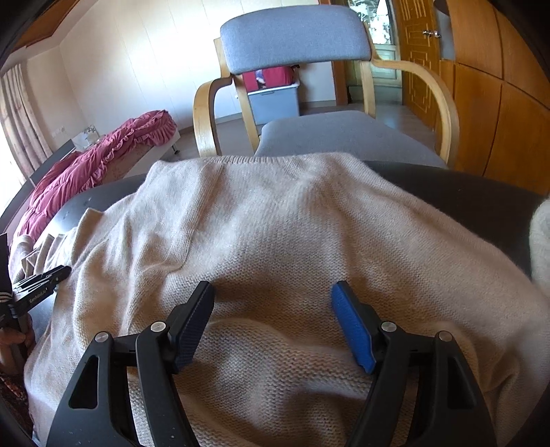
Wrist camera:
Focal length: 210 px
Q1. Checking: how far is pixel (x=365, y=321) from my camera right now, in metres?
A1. about 0.072 metres

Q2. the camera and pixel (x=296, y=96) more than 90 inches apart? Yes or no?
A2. no

